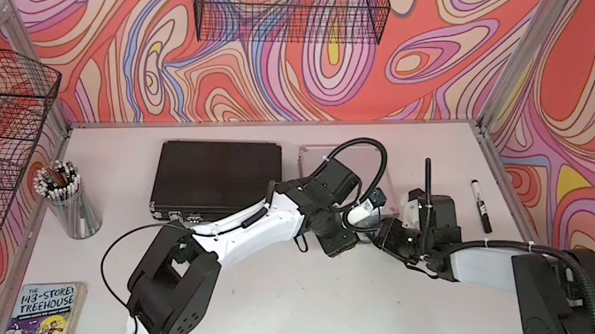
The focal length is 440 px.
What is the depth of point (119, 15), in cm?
100.7
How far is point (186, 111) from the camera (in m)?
1.233
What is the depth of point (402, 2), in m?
0.994
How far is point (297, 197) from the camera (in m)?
0.680
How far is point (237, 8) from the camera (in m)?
1.007
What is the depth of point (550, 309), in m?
0.481
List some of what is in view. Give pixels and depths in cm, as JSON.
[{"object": "treehouse children's book", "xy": [42, 331], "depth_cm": 83.9}, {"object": "clear plastic pencil jar", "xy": [58, 180], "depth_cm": 91.1}]
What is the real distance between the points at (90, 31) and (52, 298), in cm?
60.3
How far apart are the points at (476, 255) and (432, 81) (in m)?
0.638
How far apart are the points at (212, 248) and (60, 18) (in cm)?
74.8
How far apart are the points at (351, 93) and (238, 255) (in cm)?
75.1
